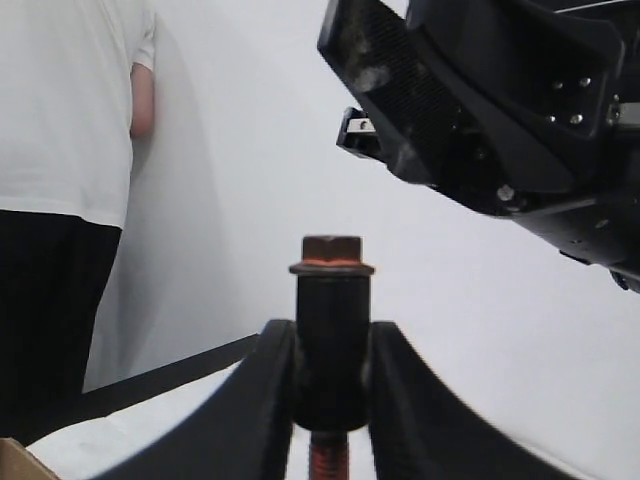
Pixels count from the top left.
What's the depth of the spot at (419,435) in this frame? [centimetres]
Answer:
7.1
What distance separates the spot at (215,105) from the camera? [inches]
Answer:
34.2
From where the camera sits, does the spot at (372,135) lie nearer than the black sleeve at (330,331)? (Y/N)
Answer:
N
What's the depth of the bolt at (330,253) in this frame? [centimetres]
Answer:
10.8
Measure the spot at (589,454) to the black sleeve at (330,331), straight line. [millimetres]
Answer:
679
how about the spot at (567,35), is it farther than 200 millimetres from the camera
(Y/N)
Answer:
N
